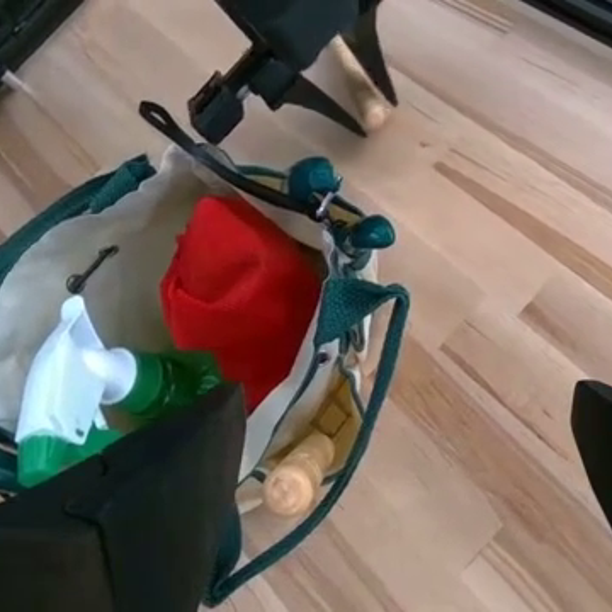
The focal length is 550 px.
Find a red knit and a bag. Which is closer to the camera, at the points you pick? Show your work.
Red knit: pixel (242, 283), depth ≈ 21.6 cm
Bag: pixel (94, 245), depth ≈ 28.4 cm
Comparison: 21.6 < 28.4
Answer: red knit
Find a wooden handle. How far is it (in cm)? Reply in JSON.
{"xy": [294, 481], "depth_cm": 17.1}
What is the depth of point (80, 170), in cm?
46.7
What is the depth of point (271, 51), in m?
0.321
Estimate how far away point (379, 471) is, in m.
0.333
